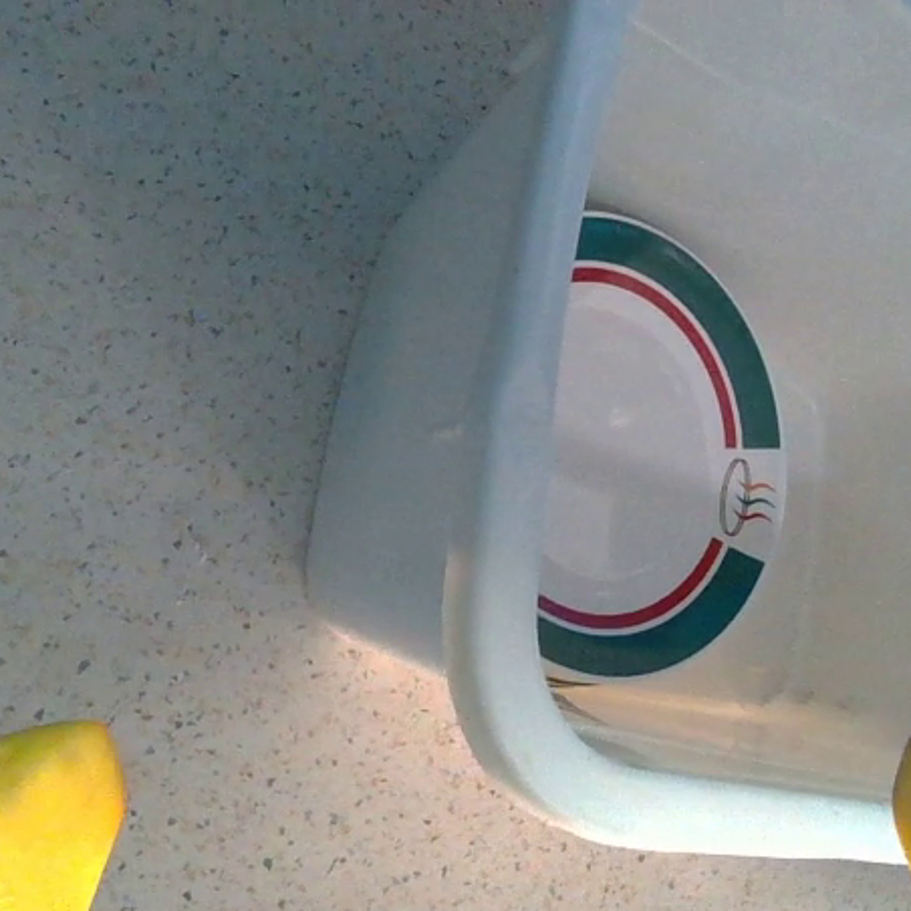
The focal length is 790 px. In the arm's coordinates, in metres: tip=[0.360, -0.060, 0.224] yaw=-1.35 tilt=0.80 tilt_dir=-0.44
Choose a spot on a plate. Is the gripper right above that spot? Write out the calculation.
Plate: at (656, 462)
Where the gripper would land: (181, 647)
Gap right in the image: about 0.176 m
Gap up in the image: about 0.073 m
Image right, in the arm's axes = (cos(yaw), sin(yaw)) = (cos(-1.35), sin(-1.35)) = (0.219, -0.976)
Image up, in the arm's axes = (-sin(yaw), cos(yaw)) = (0.976, 0.219)
Move = gap right * image right + gap up * image up = 0.176 * (0.219, -0.976) + 0.073 * (0.976, 0.219) = (0.110, -0.156) m
Goal = tip + move = (0.360, -0.060) + (0.110, -0.156) = (0.470, -0.216) m
Length of the move = sqrt(0.110^2 + (-0.156)^2) = 0.191 m
Lined up (within 0.02 m)? 0.191 >= 0.02, so no
